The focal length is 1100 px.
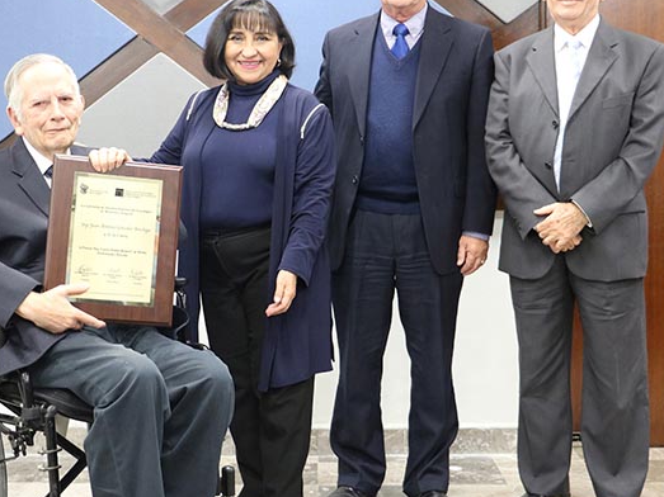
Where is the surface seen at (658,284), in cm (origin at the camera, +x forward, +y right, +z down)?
(371, 109, 12)

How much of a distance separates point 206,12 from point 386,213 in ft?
3.39

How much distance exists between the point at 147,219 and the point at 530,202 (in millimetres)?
1036

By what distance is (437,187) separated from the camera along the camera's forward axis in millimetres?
2995

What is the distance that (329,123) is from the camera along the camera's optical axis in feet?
9.38

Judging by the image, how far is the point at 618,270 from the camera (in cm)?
293

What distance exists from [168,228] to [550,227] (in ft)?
3.35

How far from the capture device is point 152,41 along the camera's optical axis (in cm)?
360

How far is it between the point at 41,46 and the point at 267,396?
151 cm

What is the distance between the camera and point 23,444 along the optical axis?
2.33 meters

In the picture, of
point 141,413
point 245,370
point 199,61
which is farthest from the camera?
point 199,61

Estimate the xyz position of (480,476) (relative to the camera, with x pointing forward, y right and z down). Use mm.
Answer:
(3518, 470, 722)

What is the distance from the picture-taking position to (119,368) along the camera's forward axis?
2.28 m

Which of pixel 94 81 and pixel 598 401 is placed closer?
pixel 598 401

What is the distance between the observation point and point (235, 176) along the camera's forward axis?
275 cm

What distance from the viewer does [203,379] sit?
2391 mm

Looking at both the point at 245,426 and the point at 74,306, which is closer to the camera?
the point at 74,306

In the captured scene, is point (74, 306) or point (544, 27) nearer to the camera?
point (74, 306)

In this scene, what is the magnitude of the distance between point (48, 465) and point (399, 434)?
171 cm

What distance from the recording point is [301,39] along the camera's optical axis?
363 centimetres

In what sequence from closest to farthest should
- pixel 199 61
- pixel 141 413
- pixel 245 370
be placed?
pixel 141 413 < pixel 245 370 < pixel 199 61

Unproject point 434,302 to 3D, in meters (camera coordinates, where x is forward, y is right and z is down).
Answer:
(3.05, 0.28, 0.15)

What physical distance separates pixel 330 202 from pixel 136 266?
64 centimetres
